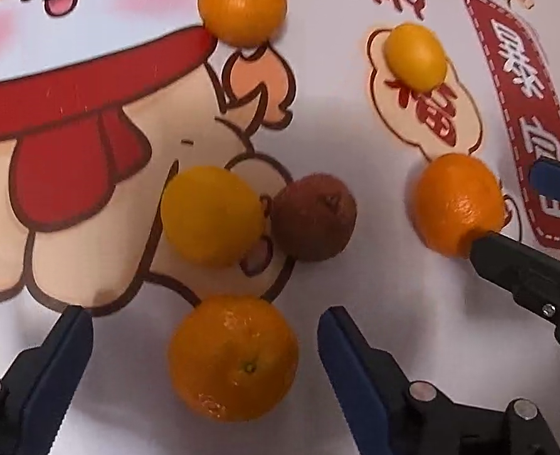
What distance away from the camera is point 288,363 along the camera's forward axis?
110 mm

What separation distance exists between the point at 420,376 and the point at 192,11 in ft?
0.657

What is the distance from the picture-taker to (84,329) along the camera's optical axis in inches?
3.72

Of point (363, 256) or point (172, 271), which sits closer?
point (172, 271)

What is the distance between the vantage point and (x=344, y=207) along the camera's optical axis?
0.132 metres

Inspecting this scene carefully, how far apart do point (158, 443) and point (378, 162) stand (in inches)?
5.85

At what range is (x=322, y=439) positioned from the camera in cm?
13.8

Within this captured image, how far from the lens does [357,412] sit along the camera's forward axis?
0.280 feet

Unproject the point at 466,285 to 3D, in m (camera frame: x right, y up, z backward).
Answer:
(0.094, -0.029, -0.175)

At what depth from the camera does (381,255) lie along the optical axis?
16.3cm

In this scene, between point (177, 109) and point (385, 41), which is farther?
point (385, 41)

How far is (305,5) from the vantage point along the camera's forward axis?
185mm

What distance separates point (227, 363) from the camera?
10.1cm

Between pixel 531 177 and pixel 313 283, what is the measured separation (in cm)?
17.2

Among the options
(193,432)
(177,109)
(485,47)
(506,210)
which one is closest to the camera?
(193,432)

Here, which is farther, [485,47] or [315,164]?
[485,47]

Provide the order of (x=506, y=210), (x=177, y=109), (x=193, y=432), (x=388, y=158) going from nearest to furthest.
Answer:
(x=193, y=432)
(x=177, y=109)
(x=388, y=158)
(x=506, y=210)

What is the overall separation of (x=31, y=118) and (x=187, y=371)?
0.385 ft

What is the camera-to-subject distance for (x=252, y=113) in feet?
0.521

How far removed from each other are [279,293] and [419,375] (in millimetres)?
78

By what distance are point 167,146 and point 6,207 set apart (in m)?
0.069

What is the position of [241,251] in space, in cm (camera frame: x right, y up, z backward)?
(-1.2, -0.8, -12.4)

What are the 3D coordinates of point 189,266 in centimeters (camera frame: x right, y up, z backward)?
(-3.3, -1.4, -13.7)
